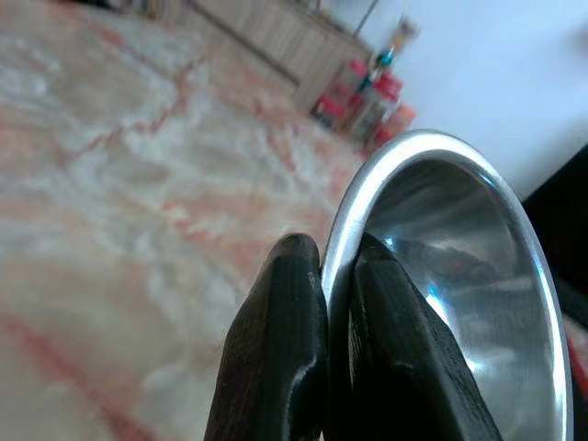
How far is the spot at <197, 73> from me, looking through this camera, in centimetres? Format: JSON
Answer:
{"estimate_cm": 68.7}
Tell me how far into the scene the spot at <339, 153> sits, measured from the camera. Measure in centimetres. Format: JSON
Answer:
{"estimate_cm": 78.2}
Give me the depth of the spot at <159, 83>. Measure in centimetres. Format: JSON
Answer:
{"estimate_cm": 56.1}
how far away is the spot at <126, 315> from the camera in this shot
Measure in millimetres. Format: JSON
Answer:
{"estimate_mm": 246}
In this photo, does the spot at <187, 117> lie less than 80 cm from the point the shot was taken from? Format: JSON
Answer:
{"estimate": true}
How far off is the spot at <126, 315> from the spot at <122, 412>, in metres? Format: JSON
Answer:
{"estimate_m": 0.063}
